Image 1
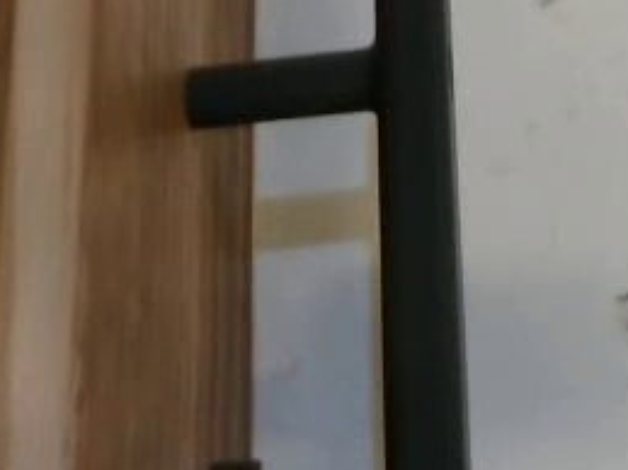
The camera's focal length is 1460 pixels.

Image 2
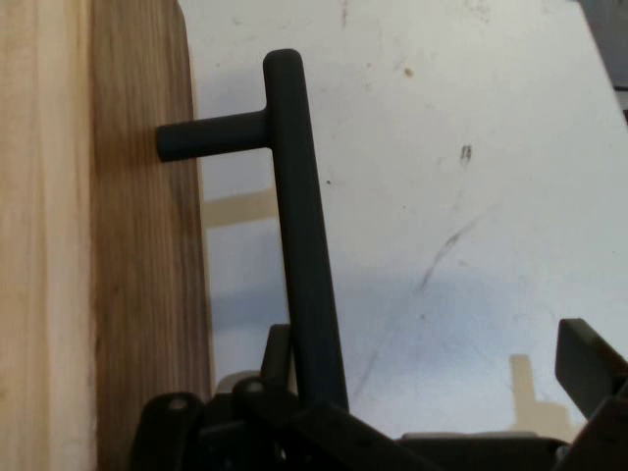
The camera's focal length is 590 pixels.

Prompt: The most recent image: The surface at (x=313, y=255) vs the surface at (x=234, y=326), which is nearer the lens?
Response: surface at (x=313, y=255)

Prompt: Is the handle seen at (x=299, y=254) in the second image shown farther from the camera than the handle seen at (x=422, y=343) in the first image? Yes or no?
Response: No.

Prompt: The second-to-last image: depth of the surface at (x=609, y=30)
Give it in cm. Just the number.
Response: 36.4

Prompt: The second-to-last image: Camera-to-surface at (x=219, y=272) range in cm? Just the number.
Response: 32.6

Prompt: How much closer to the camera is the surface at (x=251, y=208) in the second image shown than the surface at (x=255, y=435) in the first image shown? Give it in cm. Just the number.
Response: 7.5

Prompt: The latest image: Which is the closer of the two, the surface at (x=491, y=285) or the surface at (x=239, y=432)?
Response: surface at (x=239, y=432)

